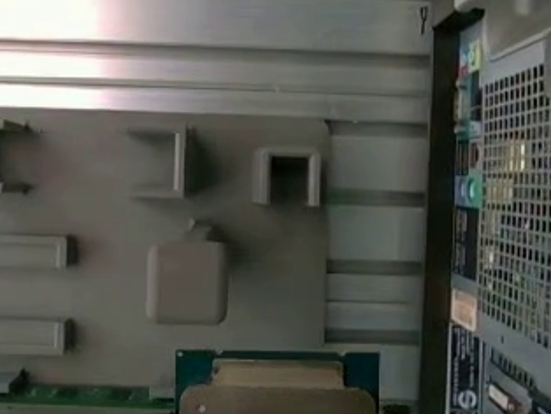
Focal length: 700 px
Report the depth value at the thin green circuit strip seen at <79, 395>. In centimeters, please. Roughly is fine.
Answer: 38 centimeters
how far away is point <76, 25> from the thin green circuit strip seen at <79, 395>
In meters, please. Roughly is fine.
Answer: 0.21 meters
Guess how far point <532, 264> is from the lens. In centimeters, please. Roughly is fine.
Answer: 29 centimeters
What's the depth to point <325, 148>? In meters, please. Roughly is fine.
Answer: 0.40 meters
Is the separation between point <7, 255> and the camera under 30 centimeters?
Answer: no
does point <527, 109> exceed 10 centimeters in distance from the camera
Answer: yes
